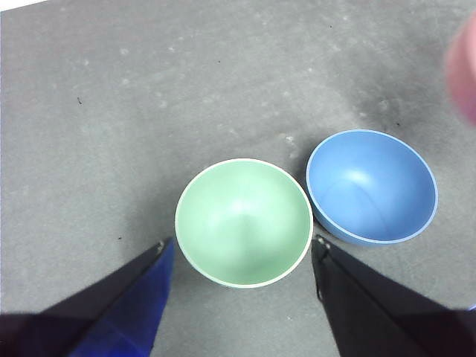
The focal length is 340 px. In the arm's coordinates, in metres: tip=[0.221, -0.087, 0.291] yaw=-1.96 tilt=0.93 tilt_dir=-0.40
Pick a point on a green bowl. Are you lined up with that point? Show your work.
Green bowl: pixel (243, 213)
Spot straight below the gripper: (243, 344)
Offset right in the image ≈ 0.001 m
Offset up in the image ≈ 0.152 m
Image right, in the arm's axes = (cos(yaw), sin(yaw)) = (cos(-1.96), sin(-1.96)) = (-0.379, -0.925)
Image up, in the arm's axes = (-sin(yaw), cos(yaw)) = (0.925, -0.379)
Move = offset right · image right + offset up · image up = 0.001 · (-0.379, -0.925) + 0.152 · (0.925, -0.379) = (0.140, -0.059) m
Target = tip + move = (0.221, -0.087) + (0.140, -0.059) = (0.361, -0.146) m
Distance to move = √(0.140² + (-0.059)²) = 0.152 m
Lined up (within 0.02 m)? 0.152 ≥ 0.02, so no
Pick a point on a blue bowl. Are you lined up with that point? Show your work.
Blue bowl: pixel (372, 189)
Spot straight below the gripper: (243, 344)
Offset right in the image ≈ 0.178 m
Offset up in the image ≈ 0.188 m
Image right, in the arm's axes = (cos(yaw), sin(yaw)) = (cos(-1.96), sin(-1.96)) = (-0.379, -0.925)
Image up, in the arm's axes = (-sin(yaw), cos(yaw)) = (0.925, -0.379)
Move = offset right · image right + offset up · image up = 0.178 · (-0.379, -0.925) + 0.188 · (0.925, -0.379) = (0.106, -0.236) m
Target = tip + move = (0.221, -0.087) + (0.106, -0.236) = (0.327, -0.323) m
Distance to move = √(0.106² + (-0.236)²) = 0.259 m
Lined up (within 0.02 m)? 0.259 ≥ 0.02, so no
